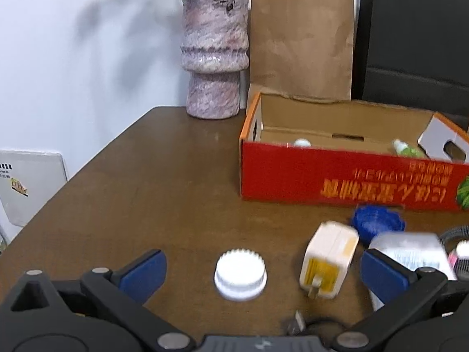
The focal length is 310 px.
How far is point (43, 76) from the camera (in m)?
0.652
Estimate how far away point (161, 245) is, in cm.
26.6
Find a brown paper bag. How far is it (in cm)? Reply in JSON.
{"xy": [301, 44], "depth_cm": 54.7}
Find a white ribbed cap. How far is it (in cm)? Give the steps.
Pixel: (240, 274)
Edges: (214, 275), (267, 275)
Size in the image = 267 − 214 = 53 px
Real size ≈ 4.1 cm
Distance from the camera = focal length × real size / size in the image = 310 × 4.1 / 53 = 24.0 cm
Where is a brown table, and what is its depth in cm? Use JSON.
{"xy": [168, 190], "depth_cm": 34.8}
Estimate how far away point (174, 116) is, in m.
0.591
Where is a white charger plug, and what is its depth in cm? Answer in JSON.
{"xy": [330, 257], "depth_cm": 20.7}
